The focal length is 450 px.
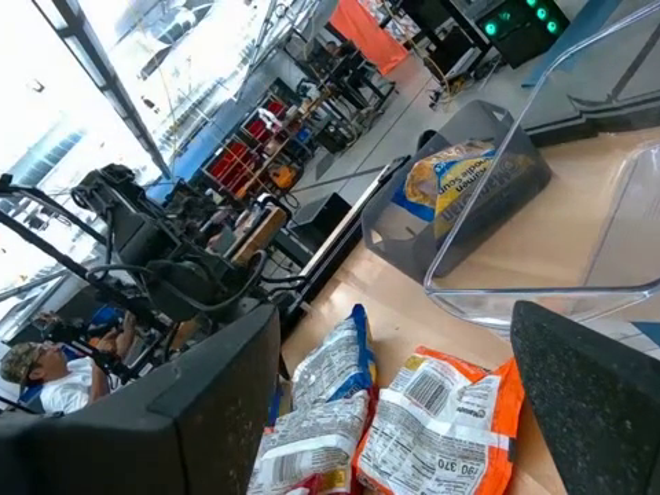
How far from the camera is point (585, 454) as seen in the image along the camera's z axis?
74 millimetres

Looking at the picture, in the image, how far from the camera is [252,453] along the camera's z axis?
3.40 inches

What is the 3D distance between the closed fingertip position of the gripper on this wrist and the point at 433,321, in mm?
334

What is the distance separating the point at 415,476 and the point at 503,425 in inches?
2.54

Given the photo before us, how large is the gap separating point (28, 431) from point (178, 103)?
182.35 inches

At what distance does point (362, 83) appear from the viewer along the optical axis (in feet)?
14.643

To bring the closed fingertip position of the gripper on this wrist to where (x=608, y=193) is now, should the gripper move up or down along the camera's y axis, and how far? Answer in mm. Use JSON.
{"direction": "up", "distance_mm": 63}

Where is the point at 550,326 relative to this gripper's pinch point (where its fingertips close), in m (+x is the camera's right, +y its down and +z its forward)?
(0.026, -0.003, -0.024)

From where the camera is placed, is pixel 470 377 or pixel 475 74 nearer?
pixel 470 377

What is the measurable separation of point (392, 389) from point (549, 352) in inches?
10.73

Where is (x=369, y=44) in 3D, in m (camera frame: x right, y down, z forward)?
(0.385, -1.964, 4.258)

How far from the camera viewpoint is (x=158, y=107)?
4210 mm

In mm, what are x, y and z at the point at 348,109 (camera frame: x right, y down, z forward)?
(196, -1407, 4502)

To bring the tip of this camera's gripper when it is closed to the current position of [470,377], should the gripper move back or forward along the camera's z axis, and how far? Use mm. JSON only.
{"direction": "forward", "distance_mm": 193}

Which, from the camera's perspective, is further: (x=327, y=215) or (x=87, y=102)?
(x=87, y=102)

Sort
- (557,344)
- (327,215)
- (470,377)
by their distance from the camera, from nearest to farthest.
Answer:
1. (557,344)
2. (470,377)
3. (327,215)

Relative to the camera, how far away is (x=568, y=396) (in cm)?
7.8

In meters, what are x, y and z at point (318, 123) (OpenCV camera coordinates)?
(-0.111, -1.259, 4.493)

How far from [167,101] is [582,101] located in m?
4.384

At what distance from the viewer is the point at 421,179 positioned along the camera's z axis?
48.7 centimetres

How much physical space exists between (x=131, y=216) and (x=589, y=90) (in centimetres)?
54.9

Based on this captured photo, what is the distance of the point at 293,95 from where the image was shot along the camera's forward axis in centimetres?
441.9

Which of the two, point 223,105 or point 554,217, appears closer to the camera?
point 554,217

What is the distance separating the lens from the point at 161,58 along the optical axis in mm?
4102

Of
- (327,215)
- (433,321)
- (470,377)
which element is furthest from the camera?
(327,215)

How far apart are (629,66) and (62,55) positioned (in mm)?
4525

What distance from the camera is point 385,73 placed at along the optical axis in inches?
175.35
